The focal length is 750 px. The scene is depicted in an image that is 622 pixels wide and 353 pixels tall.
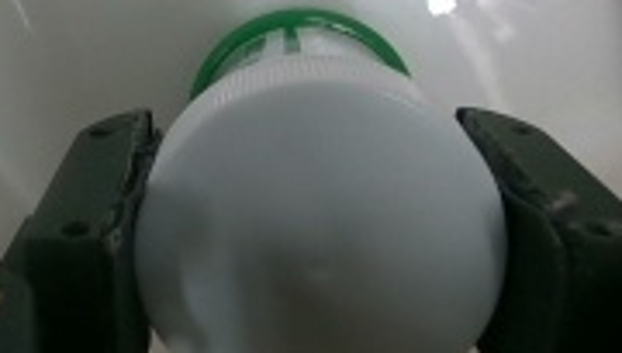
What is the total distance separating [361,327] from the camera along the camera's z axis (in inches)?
3.32

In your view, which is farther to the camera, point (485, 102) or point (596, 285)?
point (485, 102)

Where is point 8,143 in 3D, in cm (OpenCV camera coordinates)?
(-5.4, -0.6, 13.1)

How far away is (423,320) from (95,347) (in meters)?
0.04

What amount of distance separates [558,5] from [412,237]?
7.3 centimetres

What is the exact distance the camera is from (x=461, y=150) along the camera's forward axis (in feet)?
0.27

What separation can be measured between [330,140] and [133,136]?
2.8cm

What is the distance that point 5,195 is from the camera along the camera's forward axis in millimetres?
135

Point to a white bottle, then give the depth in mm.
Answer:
[326, 250], 82 mm

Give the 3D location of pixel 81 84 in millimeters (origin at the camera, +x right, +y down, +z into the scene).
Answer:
(-40, -16, 128)

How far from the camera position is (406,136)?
0.261ft

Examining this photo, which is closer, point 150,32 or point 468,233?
point 468,233

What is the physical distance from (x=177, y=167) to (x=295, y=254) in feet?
0.05

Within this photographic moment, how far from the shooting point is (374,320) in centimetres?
8.4

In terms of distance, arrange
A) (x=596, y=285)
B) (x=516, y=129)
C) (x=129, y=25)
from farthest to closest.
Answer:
1. (x=129, y=25)
2. (x=516, y=129)
3. (x=596, y=285)

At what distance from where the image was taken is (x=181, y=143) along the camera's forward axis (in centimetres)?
7.9

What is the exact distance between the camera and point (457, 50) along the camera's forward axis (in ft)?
0.45

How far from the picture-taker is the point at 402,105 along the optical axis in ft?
0.26

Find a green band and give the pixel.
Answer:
(295,19)
